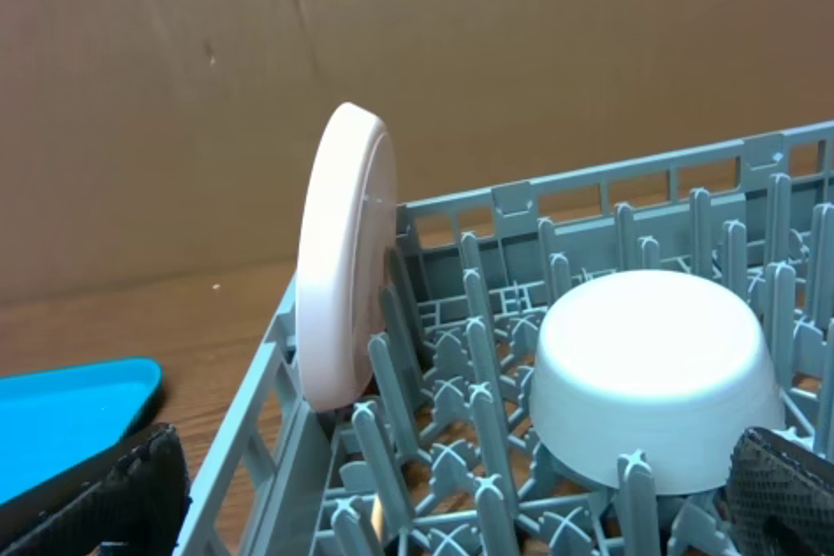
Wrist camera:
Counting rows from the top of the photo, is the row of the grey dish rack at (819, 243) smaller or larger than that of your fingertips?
Smaller.
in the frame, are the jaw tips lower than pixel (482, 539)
No.
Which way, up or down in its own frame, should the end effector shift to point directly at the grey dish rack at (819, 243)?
Down.
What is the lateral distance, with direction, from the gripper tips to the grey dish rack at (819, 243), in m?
Right: 0.225m.
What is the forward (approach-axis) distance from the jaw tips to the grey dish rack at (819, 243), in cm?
25.3cm.
